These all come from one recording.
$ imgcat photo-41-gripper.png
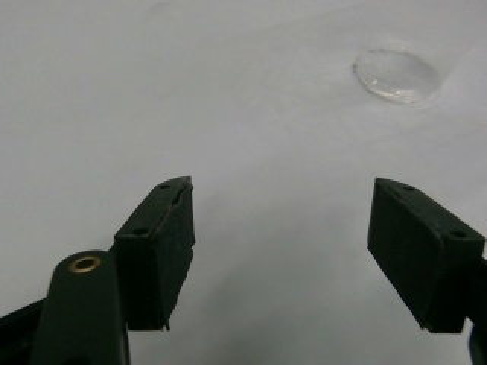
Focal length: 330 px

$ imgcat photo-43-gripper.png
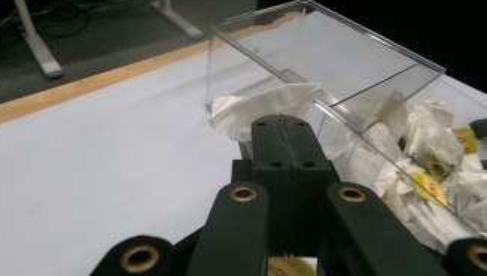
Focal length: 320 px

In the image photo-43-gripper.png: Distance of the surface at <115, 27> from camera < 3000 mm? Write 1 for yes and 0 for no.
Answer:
1
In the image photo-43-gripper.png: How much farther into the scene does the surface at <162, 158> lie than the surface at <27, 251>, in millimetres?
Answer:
82
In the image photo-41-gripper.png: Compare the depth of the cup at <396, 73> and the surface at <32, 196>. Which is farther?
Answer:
cup at <396, 73>
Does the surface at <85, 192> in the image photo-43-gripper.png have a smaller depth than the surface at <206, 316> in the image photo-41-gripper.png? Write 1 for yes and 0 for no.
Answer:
0
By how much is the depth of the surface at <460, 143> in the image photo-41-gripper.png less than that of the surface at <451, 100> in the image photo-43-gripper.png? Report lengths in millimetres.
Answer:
156
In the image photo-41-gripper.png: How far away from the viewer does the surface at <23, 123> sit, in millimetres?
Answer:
168
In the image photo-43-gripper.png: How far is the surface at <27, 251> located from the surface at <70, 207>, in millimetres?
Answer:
46
